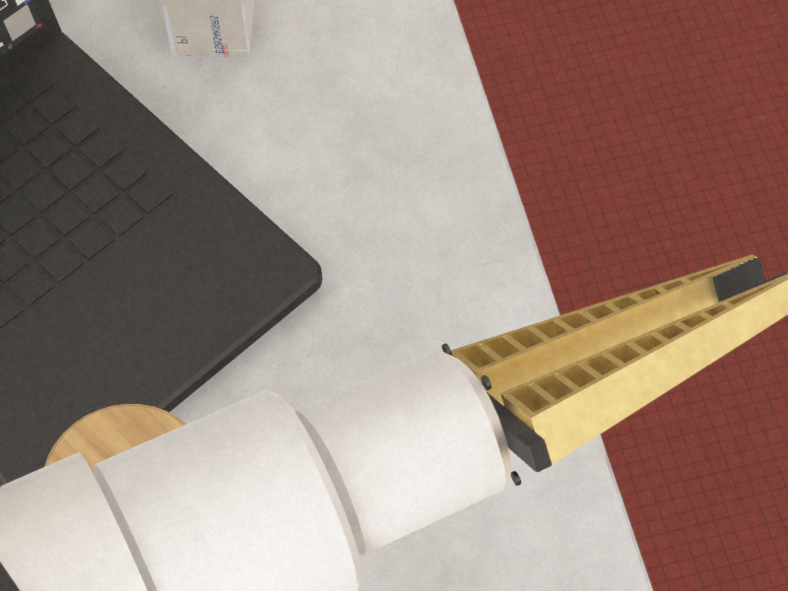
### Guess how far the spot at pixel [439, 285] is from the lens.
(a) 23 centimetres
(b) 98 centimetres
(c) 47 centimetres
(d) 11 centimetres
b

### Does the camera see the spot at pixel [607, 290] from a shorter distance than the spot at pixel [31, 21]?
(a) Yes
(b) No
b

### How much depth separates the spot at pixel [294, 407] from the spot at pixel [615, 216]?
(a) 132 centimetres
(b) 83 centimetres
b

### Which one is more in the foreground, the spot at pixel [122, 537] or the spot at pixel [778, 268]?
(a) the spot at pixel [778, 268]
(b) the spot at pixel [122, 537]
b

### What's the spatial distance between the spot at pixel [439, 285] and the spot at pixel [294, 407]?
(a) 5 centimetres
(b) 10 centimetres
b

